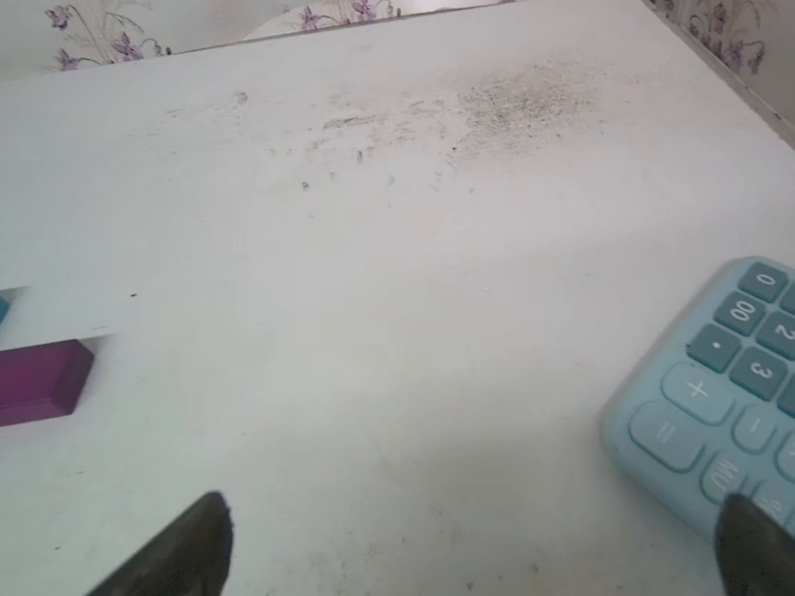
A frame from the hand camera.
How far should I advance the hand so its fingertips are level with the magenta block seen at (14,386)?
~9.5 cm
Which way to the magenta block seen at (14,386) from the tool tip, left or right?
left
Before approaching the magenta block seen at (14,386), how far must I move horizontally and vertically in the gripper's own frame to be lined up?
19.2 cm left, then 5.5 cm down
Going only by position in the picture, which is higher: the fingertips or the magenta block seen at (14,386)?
the magenta block seen at (14,386)
